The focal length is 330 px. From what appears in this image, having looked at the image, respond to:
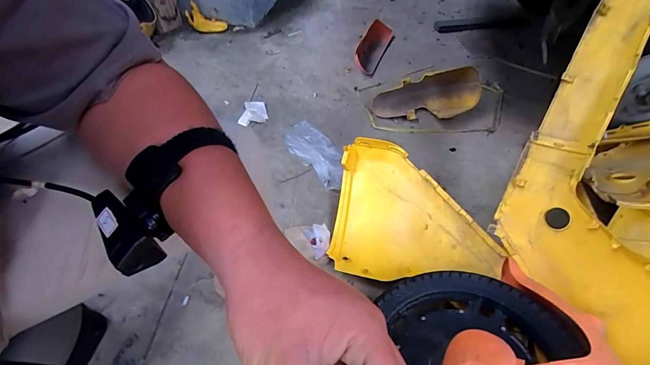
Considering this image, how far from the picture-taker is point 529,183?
0.645 m

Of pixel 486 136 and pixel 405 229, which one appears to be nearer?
pixel 405 229

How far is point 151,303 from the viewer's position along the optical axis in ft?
2.454

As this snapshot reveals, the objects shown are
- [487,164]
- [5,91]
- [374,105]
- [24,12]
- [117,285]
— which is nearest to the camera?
[24,12]

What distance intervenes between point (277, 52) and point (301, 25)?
8.92 inches

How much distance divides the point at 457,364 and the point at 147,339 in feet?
2.026

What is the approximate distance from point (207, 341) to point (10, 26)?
656 millimetres

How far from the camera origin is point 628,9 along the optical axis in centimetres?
62.0

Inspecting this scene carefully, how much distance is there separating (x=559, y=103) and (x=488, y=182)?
33.8cm

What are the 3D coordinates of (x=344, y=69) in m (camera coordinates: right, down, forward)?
(0.075, -0.429, 1.242)

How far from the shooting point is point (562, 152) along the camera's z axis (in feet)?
2.047

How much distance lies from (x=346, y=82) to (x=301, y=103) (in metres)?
0.195

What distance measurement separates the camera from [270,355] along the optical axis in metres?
0.159

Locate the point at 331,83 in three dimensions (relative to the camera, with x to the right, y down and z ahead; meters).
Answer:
(0.024, -0.361, 1.195)

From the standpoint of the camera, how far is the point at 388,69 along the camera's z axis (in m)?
1.253

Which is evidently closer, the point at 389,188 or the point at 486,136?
the point at 389,188

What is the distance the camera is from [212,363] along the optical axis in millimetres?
676

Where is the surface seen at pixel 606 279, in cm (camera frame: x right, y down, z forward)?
(47.4, 16.3, 54.2)

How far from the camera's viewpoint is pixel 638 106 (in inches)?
36.32

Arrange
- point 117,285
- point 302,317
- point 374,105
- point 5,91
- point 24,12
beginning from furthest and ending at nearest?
point 374,105, point 117,285, point 5,91, point 24,12, point 302,317

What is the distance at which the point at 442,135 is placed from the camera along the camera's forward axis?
1.067 metres

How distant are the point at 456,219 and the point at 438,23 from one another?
1.061m

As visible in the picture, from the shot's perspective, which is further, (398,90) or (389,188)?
(398,90)
